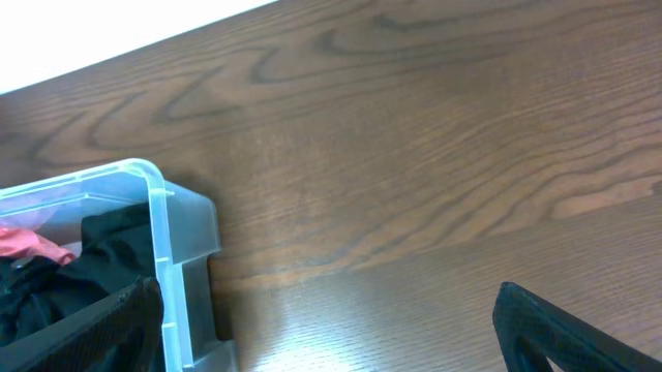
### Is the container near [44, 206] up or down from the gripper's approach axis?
Down

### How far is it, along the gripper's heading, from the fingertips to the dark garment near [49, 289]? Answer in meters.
0.216 meters

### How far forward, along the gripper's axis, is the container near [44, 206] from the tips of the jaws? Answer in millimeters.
202 millimeters

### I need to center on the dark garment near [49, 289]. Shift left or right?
Left

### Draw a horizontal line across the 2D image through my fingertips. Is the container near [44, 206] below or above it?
Above

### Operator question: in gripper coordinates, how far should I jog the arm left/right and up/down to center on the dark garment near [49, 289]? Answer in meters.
0.315 meters left, 0.191 meters down

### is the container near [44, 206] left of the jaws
Yes

